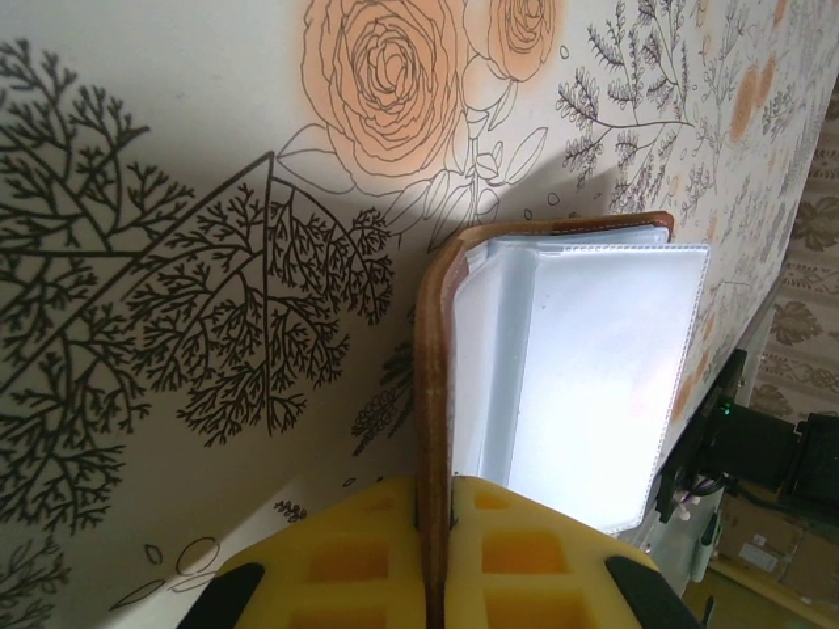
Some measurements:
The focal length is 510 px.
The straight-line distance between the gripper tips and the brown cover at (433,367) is 30 mm.
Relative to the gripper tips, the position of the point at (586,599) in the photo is lower.
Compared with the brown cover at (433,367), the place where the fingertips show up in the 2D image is lower.
